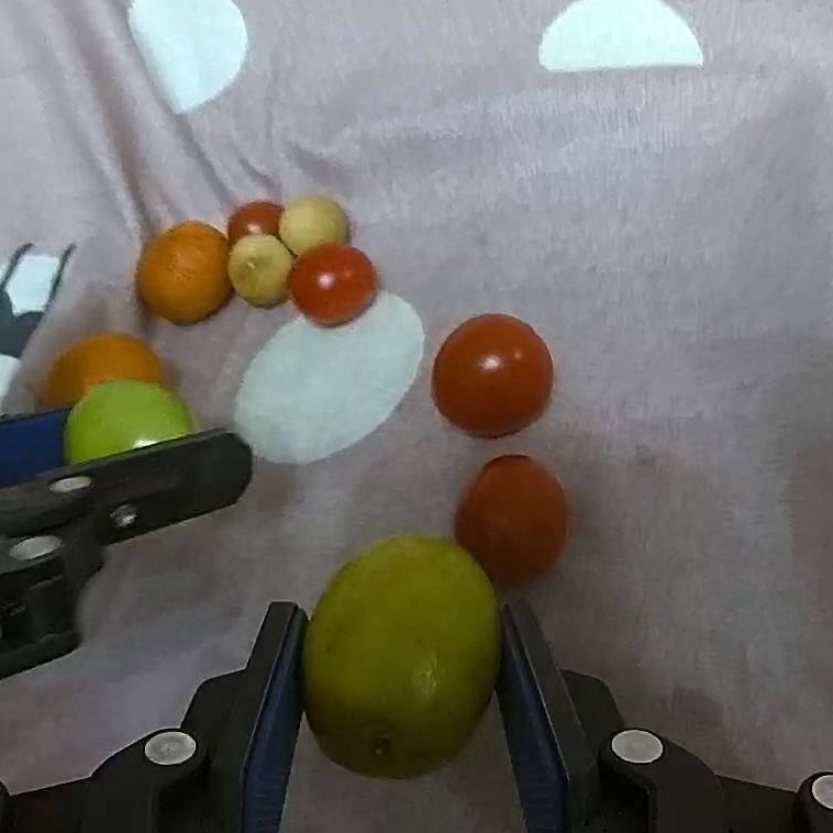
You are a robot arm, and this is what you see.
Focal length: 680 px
Compared with the yellow-green fruit near <402, 632>, does the red tomato near <493, 364> need the focus ring turned more toward infinity?

yes

A scanner reads this picture one horizontal line at a time, beginning with the bottom line. Which of the yellow-green fruit near <402, 632> or the red tomato near <493, 364> does it reach first?

the yellow-green fruit

If the camera's far clipping plane were pulled steadily inward, which of the red tomato near <493, 364> or the yellow-green fruit near <402, 632> would get clipped first?

the red tomato

Suppose the image is rotated 180 degrees. Which of the yellow-green fruit near <402, 632> or the red tomato near <493, 364> would end up nearer the top edge?

the yellow-green fruit

